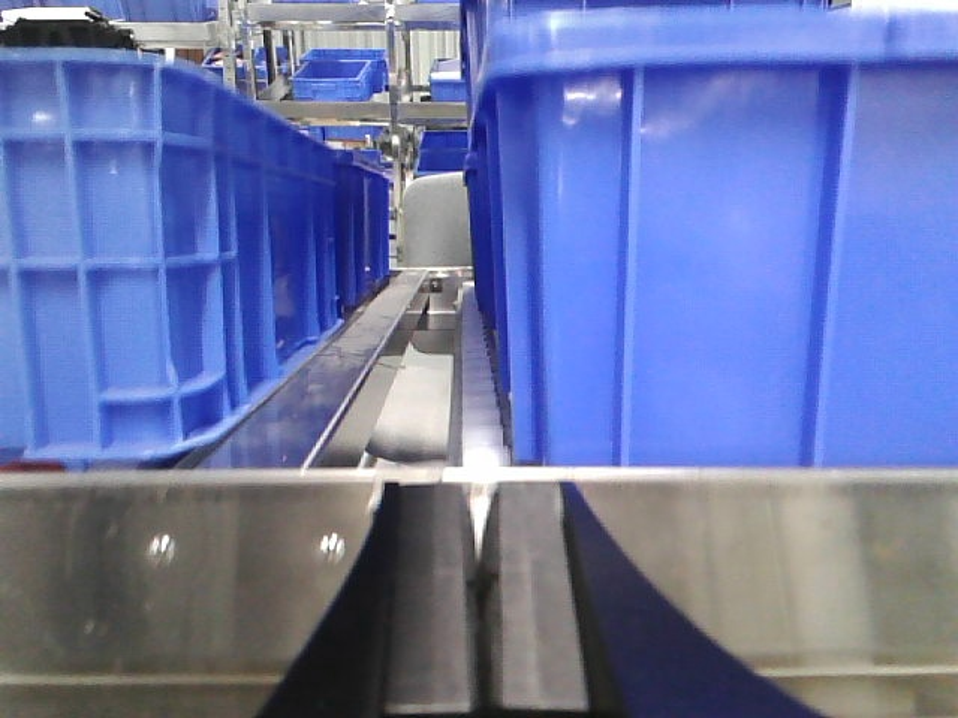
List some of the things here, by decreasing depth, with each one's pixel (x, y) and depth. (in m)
- blue plastic bin: [362, 184]; 0.827 m
- blue plastic bin: [166, 238]; 0.301 m
- blue plastic bin: [728, 238]; 0.256 m

